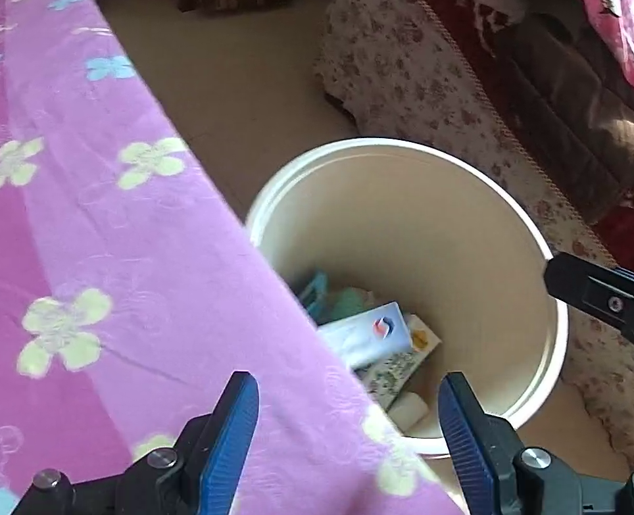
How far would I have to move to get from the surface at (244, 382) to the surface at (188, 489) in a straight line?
4.2 centimetres
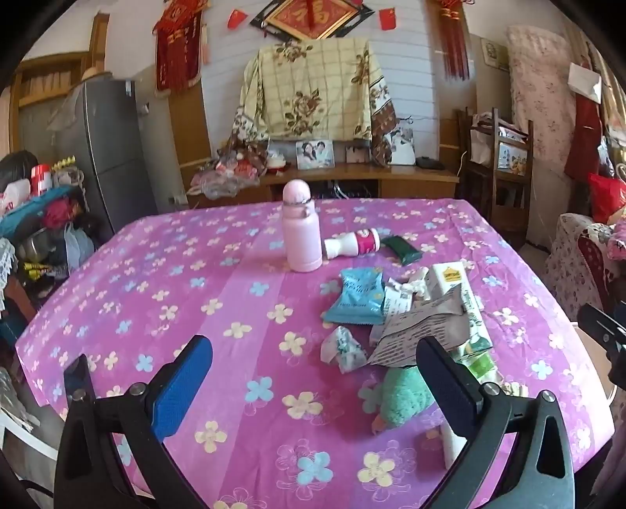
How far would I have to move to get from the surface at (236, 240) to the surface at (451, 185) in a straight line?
142.2 centimetres
